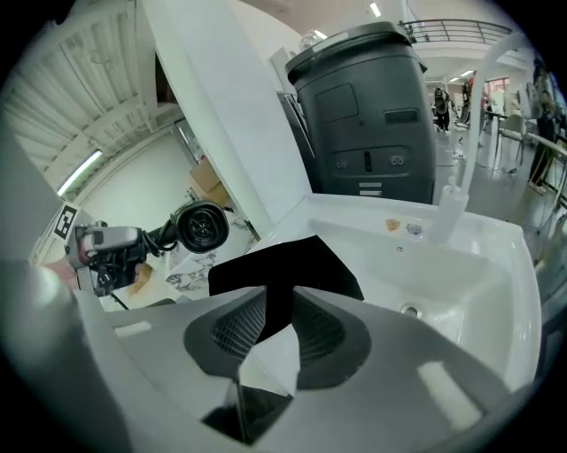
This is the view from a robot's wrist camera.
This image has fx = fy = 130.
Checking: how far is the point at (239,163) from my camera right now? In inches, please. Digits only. 14.3
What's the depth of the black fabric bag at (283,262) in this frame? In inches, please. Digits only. 13.2
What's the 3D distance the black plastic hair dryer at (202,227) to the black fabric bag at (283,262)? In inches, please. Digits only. 9.1
